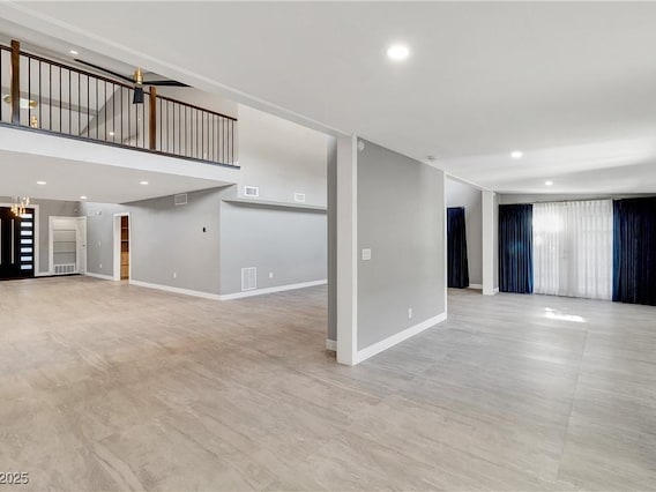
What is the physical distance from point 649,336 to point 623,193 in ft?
12.5

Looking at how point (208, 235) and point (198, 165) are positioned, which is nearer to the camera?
point (198, 165)

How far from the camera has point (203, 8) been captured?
1.65 metres

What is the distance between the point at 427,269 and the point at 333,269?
169 cm

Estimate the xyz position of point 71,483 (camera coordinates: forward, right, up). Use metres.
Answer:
(1.94, -1.39, -1.28)

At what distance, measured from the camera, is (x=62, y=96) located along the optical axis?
9.65 meters

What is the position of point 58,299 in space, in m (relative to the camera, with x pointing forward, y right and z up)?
(7.72, -5.80, -1.16)

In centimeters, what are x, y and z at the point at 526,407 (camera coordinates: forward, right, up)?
(276, 155, -126)

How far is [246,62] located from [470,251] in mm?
8392

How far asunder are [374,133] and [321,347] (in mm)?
2568

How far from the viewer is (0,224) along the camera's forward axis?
11.6 metres

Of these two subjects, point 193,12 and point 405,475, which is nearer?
point 193,12

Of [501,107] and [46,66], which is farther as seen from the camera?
[46,66]

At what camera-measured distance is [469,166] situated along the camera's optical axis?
527 cm

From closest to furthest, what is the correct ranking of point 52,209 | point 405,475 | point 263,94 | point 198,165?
point 405,475
point 263,94
point 198,165
point 52,209

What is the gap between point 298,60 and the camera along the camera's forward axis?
213 cm

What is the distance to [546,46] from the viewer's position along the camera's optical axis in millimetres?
1933

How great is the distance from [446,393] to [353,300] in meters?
1.23

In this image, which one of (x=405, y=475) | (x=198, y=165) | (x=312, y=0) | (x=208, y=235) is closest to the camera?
(x=312, y=0)

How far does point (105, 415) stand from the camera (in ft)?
8.80

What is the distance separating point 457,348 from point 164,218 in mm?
7726

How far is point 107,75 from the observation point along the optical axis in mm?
9526

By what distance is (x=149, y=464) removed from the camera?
2094 mm
